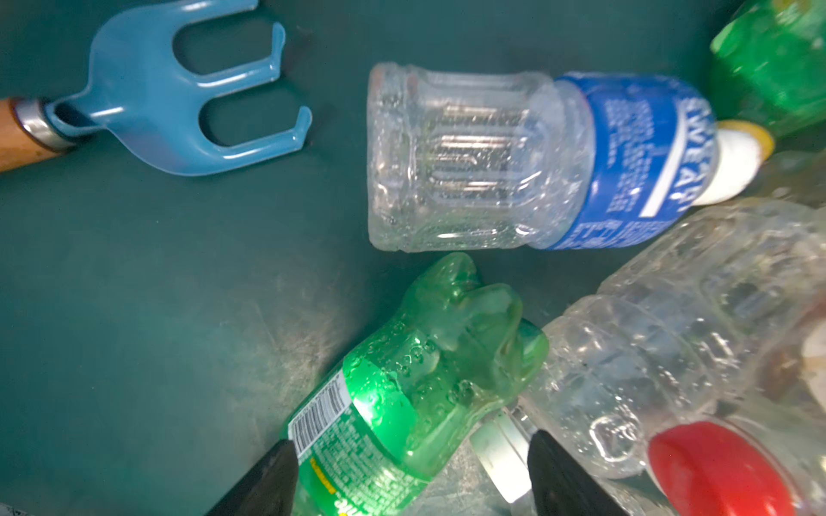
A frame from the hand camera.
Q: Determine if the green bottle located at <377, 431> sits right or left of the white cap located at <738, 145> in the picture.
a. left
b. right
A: a.
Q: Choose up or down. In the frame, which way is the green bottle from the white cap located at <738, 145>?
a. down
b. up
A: a.
